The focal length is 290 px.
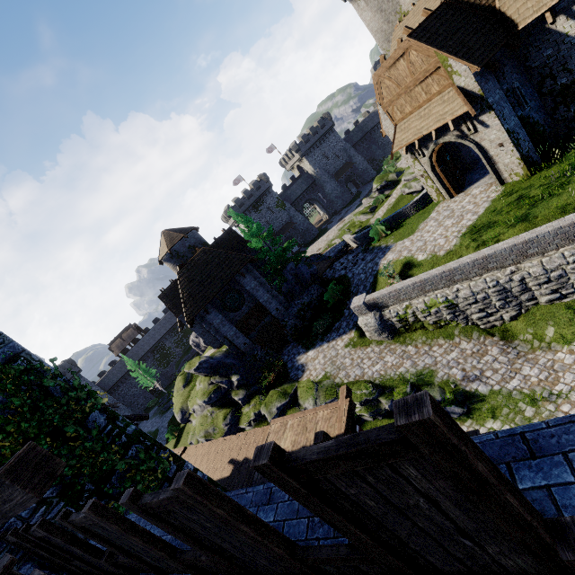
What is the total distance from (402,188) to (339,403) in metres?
26.6

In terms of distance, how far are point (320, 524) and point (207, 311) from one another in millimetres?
20150

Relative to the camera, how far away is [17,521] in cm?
616

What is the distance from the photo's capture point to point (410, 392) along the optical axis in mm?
14547

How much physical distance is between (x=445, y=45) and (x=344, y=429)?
1718 centimetres

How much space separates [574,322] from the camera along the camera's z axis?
11922 millimetres

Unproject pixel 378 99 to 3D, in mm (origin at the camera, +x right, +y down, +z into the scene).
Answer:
(5546, -11447, 17484)

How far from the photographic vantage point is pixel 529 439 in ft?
7.45

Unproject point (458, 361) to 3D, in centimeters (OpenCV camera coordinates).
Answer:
(852, 369, 1430)

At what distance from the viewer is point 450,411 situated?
13117 mm

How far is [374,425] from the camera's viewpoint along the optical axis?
15820 mm

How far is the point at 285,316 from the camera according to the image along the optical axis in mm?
24047

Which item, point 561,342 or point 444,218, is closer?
point 561,342

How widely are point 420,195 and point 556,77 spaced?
9.11 metres

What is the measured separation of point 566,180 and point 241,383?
71.7 feet

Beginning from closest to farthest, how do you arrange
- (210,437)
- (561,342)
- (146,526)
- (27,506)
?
1. (27,506)
2. (146,526)
3. (561,342)
4. (210,437)

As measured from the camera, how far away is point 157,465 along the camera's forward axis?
8.32 m

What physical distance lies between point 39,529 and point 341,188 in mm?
67079

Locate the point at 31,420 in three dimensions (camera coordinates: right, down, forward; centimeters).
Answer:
(-615, 321, 692)

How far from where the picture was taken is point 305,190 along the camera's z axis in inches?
2576

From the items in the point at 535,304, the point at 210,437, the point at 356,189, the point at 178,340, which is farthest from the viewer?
the point at 356,189

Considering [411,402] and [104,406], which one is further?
[104,406]

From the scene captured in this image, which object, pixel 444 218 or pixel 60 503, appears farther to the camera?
pixel 444 218
